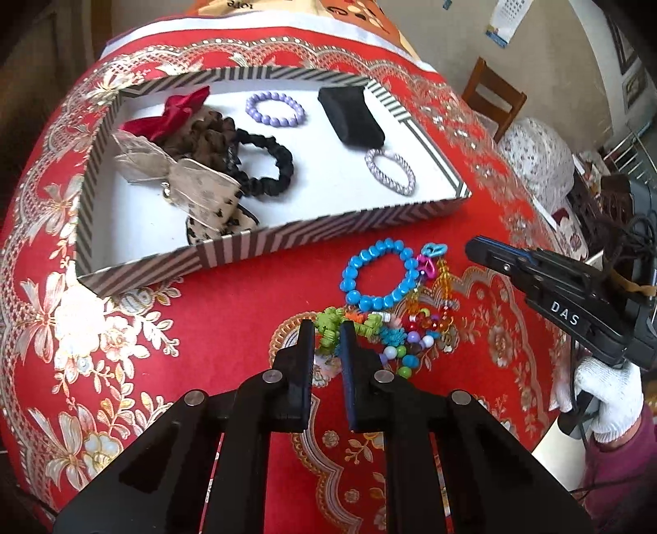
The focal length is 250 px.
Not the pixel distance, the real one: how far is the spot at x=349, y=378 from the striped box at pixel x=255, y=247 (cm)? A rough figure will do. Number only.
=> 10
The striped box at pixel x=255, y=247 vs the black pouch at pixel x=351, y=117, which is nearer the lens?
=> striped box
need distance the small turquoise charm at pixel x=434, y=249 to the black scrunchie at pixel x=267, y=164
Answer in cm. A rough figure will do. Number only.
=> 16
Work out which of the red floral cloth at pixel x=123, y=349 and the spot at x=214, y=66 is closer to the camera.
=> red floral cloth at pixel x=123, y=349
